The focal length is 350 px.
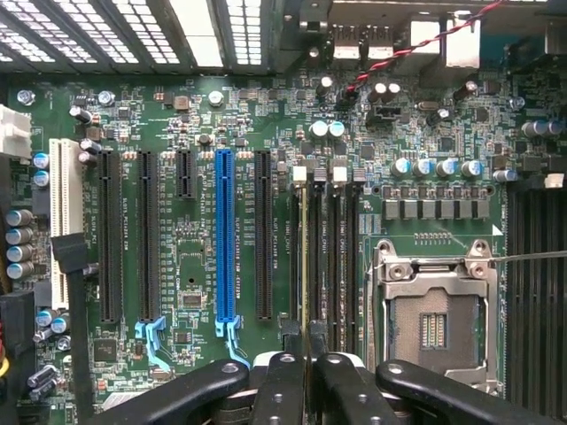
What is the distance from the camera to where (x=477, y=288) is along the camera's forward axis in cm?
19.3

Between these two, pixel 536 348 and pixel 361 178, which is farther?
pixel 536 348

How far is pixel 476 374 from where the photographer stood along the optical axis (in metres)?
0.196

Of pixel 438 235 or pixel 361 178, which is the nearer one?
pixel 361 178

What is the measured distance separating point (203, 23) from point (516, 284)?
0.213 meters

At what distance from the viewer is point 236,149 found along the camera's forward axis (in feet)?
0.629

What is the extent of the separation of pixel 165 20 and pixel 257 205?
0.094 m

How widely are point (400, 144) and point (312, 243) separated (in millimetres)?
74

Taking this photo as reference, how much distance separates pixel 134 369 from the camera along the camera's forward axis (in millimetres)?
191

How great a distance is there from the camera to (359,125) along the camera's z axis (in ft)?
0.639

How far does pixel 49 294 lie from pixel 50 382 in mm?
49

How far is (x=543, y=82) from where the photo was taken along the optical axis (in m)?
0.201

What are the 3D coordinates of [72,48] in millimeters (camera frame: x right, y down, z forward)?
(-97, -78, 159)

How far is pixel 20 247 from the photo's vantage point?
180 millimetres

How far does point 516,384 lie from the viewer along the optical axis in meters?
0.200

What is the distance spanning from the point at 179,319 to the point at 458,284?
0.156m

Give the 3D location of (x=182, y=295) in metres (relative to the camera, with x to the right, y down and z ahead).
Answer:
(-0.055, 0.043, 0.192)

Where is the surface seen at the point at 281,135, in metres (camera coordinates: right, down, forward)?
(-0.001, -0.045, 0.193)

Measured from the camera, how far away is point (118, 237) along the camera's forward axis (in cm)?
18.6

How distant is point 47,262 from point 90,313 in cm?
3.6
